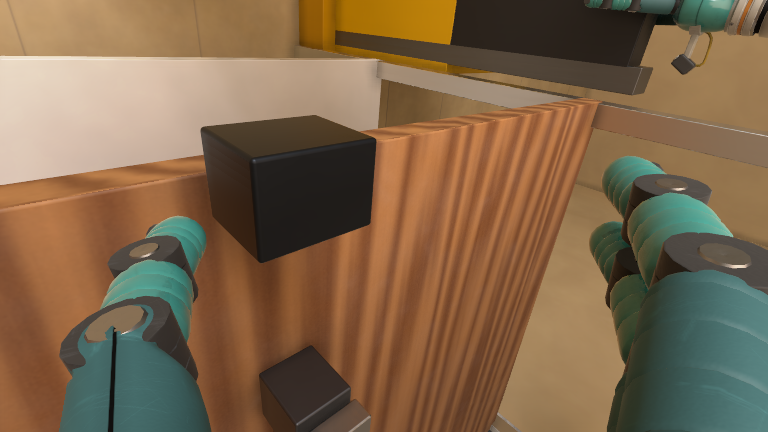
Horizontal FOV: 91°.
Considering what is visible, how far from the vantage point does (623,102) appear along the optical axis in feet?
8.341

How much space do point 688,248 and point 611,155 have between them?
3.072 meters

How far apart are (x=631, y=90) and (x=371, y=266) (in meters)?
0.511

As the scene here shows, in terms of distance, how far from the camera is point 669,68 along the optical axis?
2.320 metres

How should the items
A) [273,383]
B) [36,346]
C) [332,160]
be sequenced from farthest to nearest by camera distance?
1. [273,383]
2. [36,346]
3. [332,160]

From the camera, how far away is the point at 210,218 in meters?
0.212

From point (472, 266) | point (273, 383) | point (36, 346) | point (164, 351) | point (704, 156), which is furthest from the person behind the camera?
point (704, 156)

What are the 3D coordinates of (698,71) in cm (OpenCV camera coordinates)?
(185.8, -85.4, 222.6)

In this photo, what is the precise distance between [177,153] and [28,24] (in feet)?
1.383

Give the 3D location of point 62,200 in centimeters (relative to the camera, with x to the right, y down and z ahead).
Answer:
(-13.9, -0.7, 16.3)

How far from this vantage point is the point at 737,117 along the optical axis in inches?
84.84

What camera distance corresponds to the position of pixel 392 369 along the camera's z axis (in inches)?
17.20

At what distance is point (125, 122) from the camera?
1.904ft

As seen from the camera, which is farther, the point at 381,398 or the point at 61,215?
the point at 381,398

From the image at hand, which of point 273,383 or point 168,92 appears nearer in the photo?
point 273,383

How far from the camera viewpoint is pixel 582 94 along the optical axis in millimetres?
2667

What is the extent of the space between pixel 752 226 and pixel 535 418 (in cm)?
214.6

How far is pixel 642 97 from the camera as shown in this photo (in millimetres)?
2458

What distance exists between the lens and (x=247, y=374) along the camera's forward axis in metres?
0.280

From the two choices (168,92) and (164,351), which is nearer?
(164,351)

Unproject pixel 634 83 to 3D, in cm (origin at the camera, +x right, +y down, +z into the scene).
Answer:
(37.6, -19.9, 56.6)

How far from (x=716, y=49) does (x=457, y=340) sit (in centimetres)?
265.4

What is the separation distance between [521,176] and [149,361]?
0.464 metres
